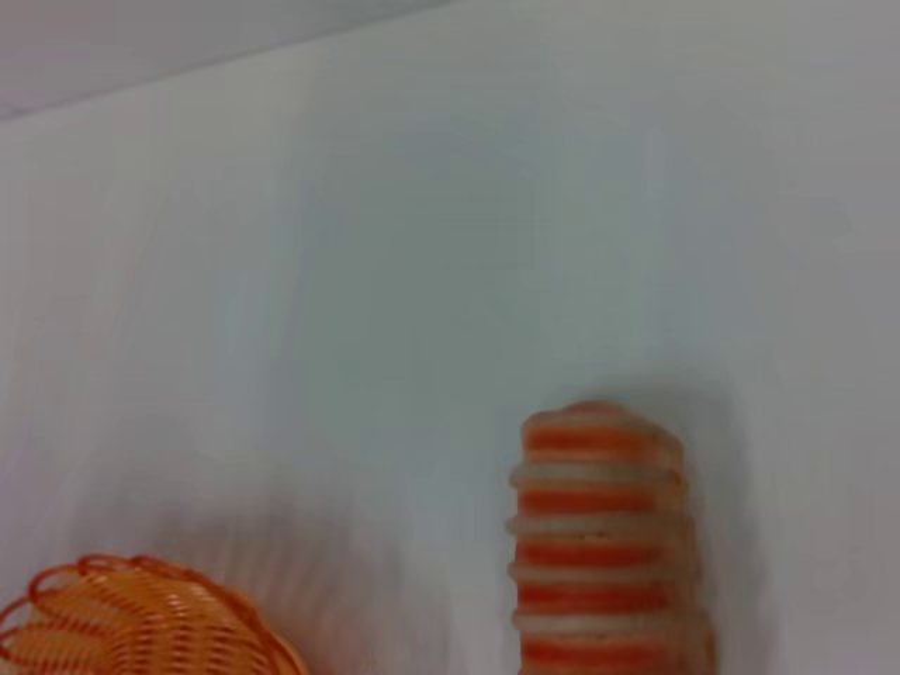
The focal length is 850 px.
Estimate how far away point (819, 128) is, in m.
0.30
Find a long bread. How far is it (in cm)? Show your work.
Location: (602, 551)
Edge pixels: (514, 548), (696, 533)
Size in the image = √((696 − 514)² + (548 − 533)²) = 183 px
True size ≈ 6.1 cm
Depth = focal length × true size / size in the image = 850 × 6.1 / 183 = 28.3 cm
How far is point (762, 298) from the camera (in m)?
0.30
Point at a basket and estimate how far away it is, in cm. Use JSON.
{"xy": [134, 622], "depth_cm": 37.1}
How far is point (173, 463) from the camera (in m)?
0.42
